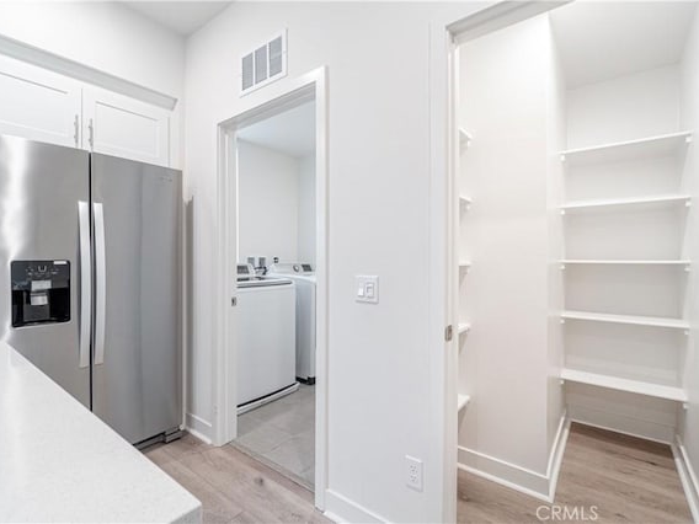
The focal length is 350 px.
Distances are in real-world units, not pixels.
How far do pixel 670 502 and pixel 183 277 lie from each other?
3185 millimetres

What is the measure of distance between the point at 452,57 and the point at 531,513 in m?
2.15

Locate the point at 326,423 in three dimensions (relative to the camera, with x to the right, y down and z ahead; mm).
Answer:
(-114, 805, 1758)

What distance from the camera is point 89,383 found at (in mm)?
2009

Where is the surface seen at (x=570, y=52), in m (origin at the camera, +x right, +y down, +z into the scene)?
(1.46, -1.38, 2.33)

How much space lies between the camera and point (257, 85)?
82.1 inches

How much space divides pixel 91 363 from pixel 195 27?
2348mm

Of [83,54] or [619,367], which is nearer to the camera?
[83,54]

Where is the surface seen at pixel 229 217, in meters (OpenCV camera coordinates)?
(-0.81, -0.30, 2.40)

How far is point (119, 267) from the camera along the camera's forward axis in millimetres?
2146

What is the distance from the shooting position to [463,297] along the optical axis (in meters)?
2.16

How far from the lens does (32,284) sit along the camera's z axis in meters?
1.81

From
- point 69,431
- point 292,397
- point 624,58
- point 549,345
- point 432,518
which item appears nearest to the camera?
point 69,431

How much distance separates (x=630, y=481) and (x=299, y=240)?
4187mm

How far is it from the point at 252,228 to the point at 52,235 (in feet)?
8.76

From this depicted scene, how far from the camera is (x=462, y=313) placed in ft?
7.09

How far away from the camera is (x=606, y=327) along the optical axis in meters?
2.70

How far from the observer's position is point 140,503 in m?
0.46

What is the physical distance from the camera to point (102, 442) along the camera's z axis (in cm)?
61

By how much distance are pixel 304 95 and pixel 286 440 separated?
2.21m

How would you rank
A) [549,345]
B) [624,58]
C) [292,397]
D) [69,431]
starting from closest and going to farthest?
[69,431], [549,345], [624,58], [292,397]

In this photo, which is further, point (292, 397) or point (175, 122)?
point (292, 397)

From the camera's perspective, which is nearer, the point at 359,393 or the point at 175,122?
the point at 359,393
